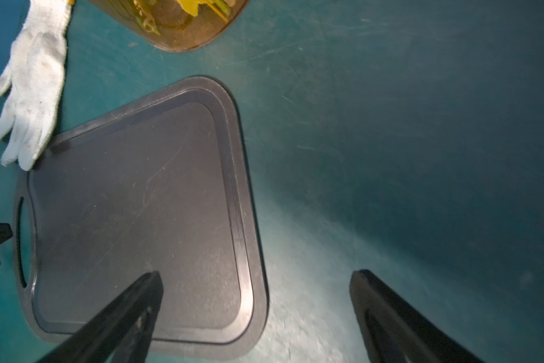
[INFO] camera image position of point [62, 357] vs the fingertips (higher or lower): lower
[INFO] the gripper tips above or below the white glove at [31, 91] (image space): below
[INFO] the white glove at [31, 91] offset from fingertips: left 269 mm; up 63 mm; forward 198 mm
